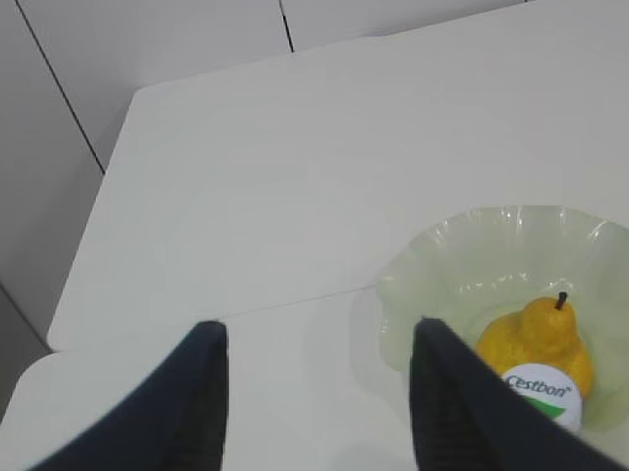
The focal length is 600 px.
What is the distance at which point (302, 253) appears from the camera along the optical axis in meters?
0.620

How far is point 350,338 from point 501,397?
0.437 meters

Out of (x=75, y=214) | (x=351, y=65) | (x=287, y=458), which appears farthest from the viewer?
(x=75, y=214)

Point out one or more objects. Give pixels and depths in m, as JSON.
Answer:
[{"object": "plate", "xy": [467, 262], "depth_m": 0.521}]

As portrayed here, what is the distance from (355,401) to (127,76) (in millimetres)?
772

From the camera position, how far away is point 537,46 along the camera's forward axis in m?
0.870

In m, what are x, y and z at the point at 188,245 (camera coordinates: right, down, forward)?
(-0.139, 0.011, 0.669)

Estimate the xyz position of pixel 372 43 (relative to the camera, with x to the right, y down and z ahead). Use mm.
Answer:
(96, -320, 995)

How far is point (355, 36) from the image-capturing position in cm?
102.9

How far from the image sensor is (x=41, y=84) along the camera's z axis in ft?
3.357

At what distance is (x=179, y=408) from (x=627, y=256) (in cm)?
46.3

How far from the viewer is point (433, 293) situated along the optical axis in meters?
0.508

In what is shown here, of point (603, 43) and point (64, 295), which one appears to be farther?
point (603, 43)

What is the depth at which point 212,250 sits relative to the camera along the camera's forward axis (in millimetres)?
653

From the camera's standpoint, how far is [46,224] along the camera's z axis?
1202mm

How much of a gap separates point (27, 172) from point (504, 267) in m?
0.933

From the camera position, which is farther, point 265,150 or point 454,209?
point 265,150

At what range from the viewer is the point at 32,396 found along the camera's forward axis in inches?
21.43
